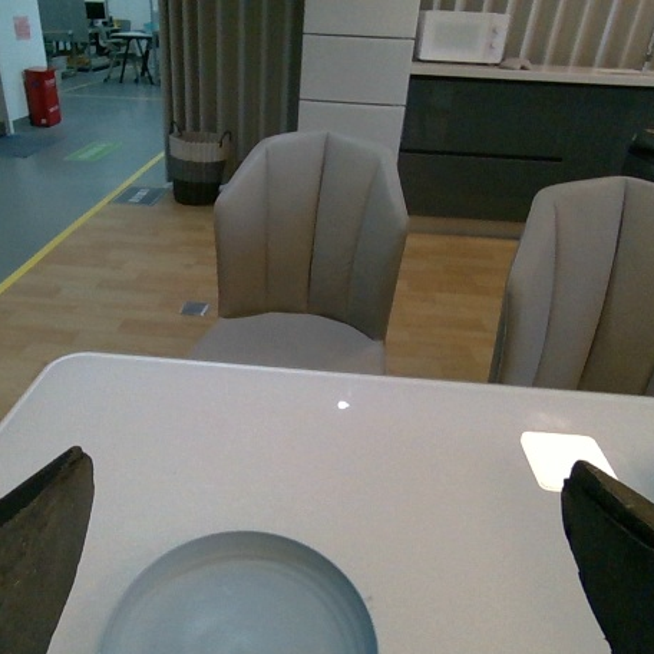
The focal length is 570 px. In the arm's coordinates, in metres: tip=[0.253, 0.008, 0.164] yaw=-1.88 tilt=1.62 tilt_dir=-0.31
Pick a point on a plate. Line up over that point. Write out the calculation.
Plate: pixel (240, 608)
Going straight down, the gripper lands: below the image
Gap right in the image ≈ -0.024 m
Gap up in the image ≈ 0.233 m
Image right, in the arm's axes = (cos(yaw), sin(yaw)) = (cos(-1.88), sin(-1.88)) = (-0.304, -0.953)
Image up, in the arm's axes = (-sin(yaw), cos(yaw)) = (0.953, -0.304)
Move = gap right × image right + gap up × image up = -0.024 × (-0.304, -0.953) + 0.233 × (0.953, -0.304) = (0.229, -0.048) m
Goal = tip + move = (0.253, 0.008) + (0.229, -0.048) = (0.482, -0.040) m
Length of the move = √(0.229² + (-0.048)²) = 0.234 m
Lined up before the move (within 0.02 m)? 0.234 ≥ 0.02, so no
